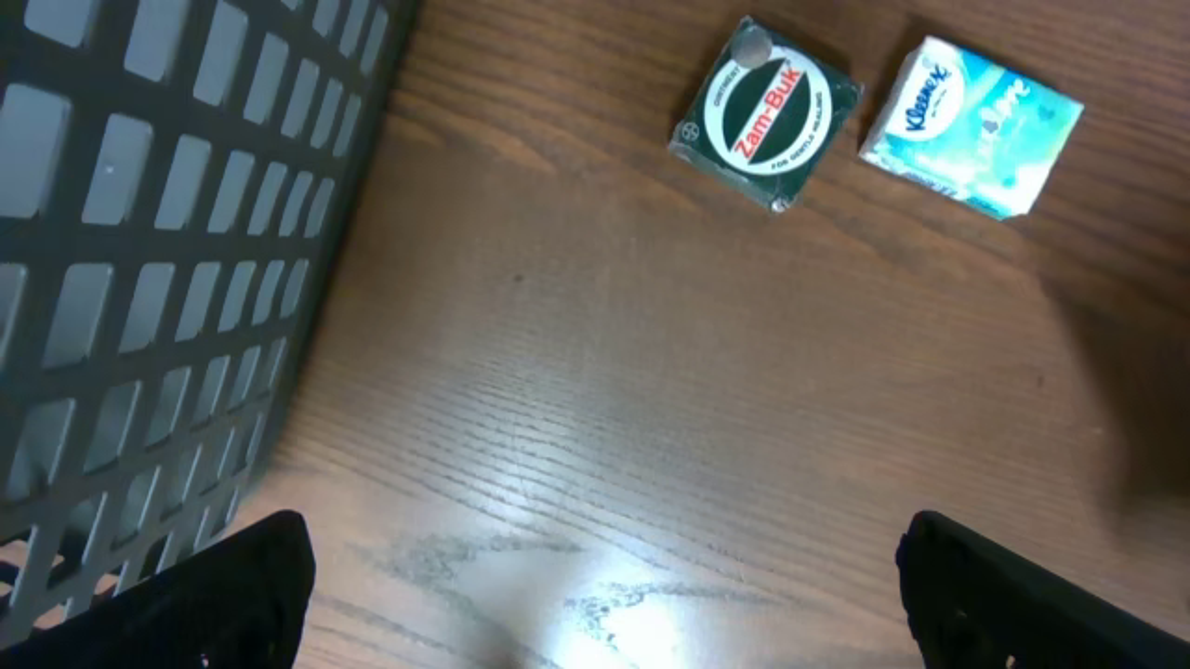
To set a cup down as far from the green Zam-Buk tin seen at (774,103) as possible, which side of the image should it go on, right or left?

left

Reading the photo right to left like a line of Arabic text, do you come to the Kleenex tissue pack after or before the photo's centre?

before

